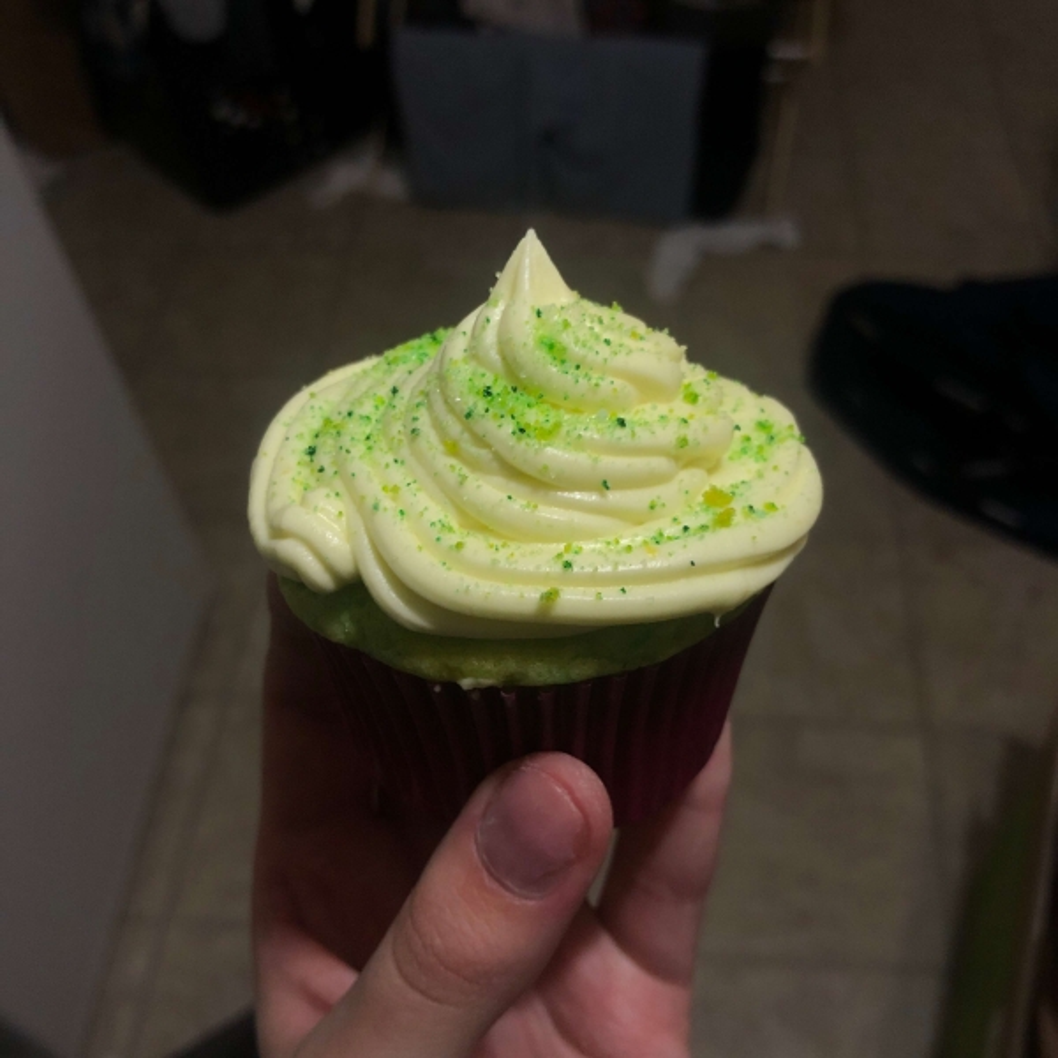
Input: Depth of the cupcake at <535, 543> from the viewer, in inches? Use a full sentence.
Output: The distance from the camera to the cupcake at <535, 543> is 7.2 in.
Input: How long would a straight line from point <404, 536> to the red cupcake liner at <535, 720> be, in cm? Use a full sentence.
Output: Measured in 3D, the distance from point <404, 536> to the red cupcake liner at <535, 720> is 3.1 cm.
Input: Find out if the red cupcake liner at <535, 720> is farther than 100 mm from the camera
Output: yes
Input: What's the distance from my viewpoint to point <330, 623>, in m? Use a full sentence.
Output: The depth of point <330, 623> is 0.191 m.
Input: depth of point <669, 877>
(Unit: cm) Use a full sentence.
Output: The camera sees point <669, 877> at a depth of 24.3 cm.
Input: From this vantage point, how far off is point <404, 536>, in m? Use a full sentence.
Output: Point <404, 536> lies at roughly 0.183 m from the camera.
